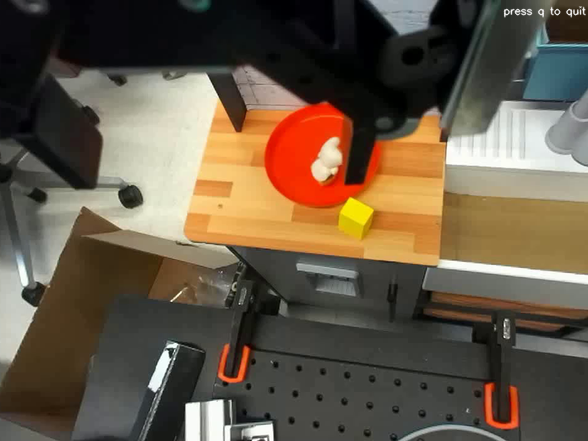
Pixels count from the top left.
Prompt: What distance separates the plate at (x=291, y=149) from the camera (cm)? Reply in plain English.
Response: In camera coordinates, the plate at (x=291, y=149) has a depth of 73.4 cm.

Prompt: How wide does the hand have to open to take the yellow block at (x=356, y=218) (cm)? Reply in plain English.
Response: For the yellow block at (x=356, y=218), the width is 4.8 cm.

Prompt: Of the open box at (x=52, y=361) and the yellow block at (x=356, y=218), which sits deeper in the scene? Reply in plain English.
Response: Between the open box at (x=52, y=361) and the yellow block at (x=356, y=218), the object deeper in the scene is the open box.

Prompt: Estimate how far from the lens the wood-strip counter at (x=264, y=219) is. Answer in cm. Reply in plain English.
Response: The wood-strip counter at (x=264, y=219) appears at a camera distance of 70.3 cm.

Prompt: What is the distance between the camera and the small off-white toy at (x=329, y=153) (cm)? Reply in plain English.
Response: The estimated depth of the small off-white toy at (x=329, y=153) from the camera is 67.9 cm.

